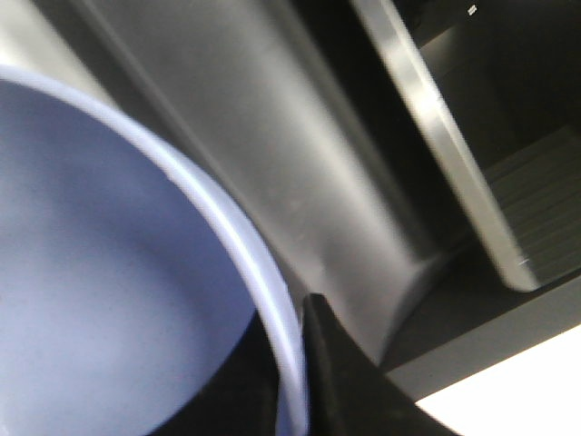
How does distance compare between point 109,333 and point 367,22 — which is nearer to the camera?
point 109,333

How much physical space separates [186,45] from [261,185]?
0.313ft

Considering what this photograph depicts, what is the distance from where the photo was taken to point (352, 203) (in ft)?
1.006

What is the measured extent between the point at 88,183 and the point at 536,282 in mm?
224

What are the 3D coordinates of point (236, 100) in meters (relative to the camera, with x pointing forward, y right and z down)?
(0.276, -0.036, -0.067)

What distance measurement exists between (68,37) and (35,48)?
0.265 ft

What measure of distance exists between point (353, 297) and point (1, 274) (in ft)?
0.720

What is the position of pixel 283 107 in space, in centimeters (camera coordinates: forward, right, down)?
(28.3, -0.7, -6.4)

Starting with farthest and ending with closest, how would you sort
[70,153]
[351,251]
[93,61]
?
[351,251], [93,61], [70,153]

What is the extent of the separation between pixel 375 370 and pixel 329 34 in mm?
240

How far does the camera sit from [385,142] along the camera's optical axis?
300 millimetres

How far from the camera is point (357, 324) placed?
1.024 feet

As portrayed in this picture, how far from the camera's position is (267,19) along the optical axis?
0.878ft

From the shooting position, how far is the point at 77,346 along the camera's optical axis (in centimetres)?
14.7

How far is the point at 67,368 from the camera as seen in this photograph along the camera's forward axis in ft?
0.482

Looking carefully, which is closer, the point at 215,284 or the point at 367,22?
the point at 215,284

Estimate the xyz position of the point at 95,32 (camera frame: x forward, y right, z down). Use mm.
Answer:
(232, -102, -91)

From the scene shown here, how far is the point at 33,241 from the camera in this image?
0.147 m

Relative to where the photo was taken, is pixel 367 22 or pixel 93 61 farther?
pixel 93 61

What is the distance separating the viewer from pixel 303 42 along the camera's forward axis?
0.275 meters

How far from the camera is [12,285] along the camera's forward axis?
0.148 meters

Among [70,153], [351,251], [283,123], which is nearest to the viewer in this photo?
[70,153]

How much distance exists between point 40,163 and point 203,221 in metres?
0.054
